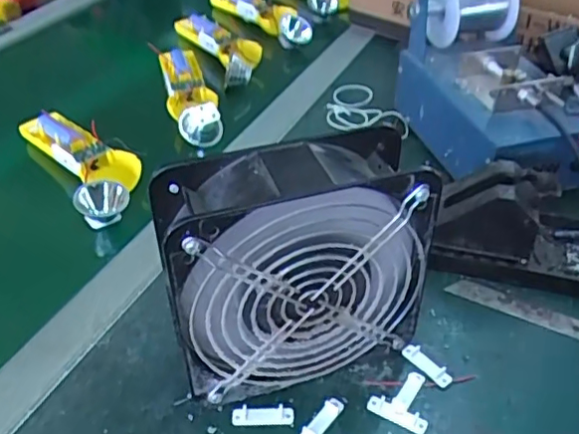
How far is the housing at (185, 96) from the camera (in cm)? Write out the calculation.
Edge pixels: (176, 48), (206, 148)
Physical span: about 11.7 cm
Span in pixels = sqrt((206 - 176)^2 + (148 - 48)^2) = 104 px
Focal length: about 590 px
Distance from the camera = focal length * physical span / span in pixels = 590 * 11.7 / 104 = 66.4 cm
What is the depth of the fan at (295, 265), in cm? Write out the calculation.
Edge pixels: (158, 251), (442, 192)
Physical span: about 17.2 cm
Span in pixels = sqrt((442 - 158)^2 + (251 - 192)^2) = 290 px
Distance from the camera = focal length * physical span / span in pixels = 590 * 17.2 / 290 = 35.0 cm
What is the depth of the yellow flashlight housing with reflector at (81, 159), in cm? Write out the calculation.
Edge pixels: (42, 111), (121, 218)
Physical span: about 12.7 cm
Span in pixels = sqrt((121 - 42)^2 + (218 - 111)^2) = 133 px
Distance from the camera = focal length * physical span / span in pixels = 590 * 12.7 / 133 = 56.3 cm
